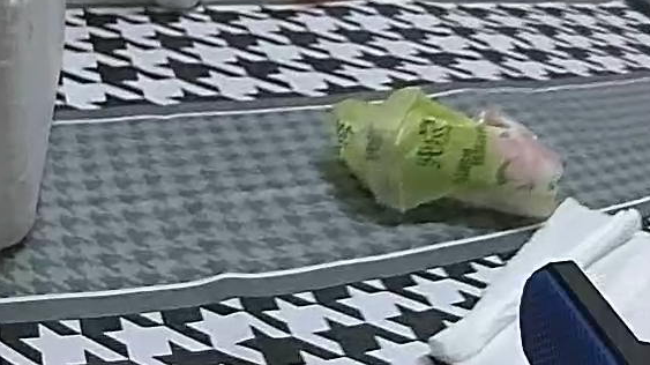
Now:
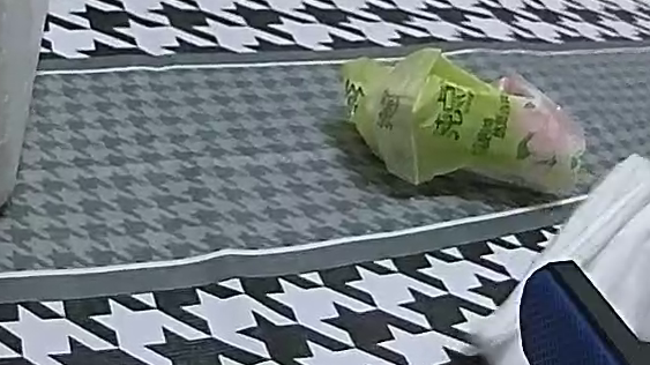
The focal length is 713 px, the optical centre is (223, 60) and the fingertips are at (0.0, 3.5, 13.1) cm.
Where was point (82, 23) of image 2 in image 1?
[93, 78]
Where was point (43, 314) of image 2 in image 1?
[61, 331]
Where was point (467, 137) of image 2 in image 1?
[448, 166]
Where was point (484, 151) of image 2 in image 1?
[465, 179]
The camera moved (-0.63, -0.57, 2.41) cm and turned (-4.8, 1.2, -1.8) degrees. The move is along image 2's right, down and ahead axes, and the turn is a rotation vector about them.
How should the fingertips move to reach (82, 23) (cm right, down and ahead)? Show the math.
Match in image 1: (93, 78)
Lens distortion: small
Corrected for the turn = (93, 78) rotated by (4.8, -1.2, 1.8) degrees = (78, 14)
Disparity in y = 14 - 23 = -9 px, too small to triangulate
Depth: about 31.4 cm
Right of the camera = (x - centre x) * depth / focal length = (82 - 223) * 31.4 / 713 = -6.2 cm
Down from the camera = (y - centre y) * depth / focal length = (23 - 60) * 31.4 / 713 = -1.6 cm
From the fingertips = (right, down, depth) - fingertips = (-6.2, -1.6, 31.4) - (0.0, 3.5, 13.1) = (-6.2, -5.1, 18.3) cm
Between the fingers? no
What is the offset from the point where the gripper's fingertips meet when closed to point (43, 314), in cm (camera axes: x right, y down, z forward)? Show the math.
Match in image 1: (61, 331)
Lens distortion: noticeable, but triangulation still works here
Corrected for the turn = (61, 331) rotated by (4.8, -1.2, 1.8) degrees = (43, 261)
Disparity in y = 261 - 314 = -53 px
Pixels from centre = 261 - 60 = 201 px
Depth = (focal length * move down - pixels from centre * move ahead) / disparity = (713 * (-0.57) - 201 * 2.41) / (-53) = (-406.41 - 484.41) / (-53) = -890.82 / (-53) = 16.8 cm
Right of the camera: about -4.6 cm
Down from the camera: about 6.4 cm
From the fingertips = (right, down, depth) - fingertips = (-4.6, 6.4, 16.8) - (0.0, 3.5, 13.1) = (-4.6, 2.9, 3.7) cm
Between the fingers? no
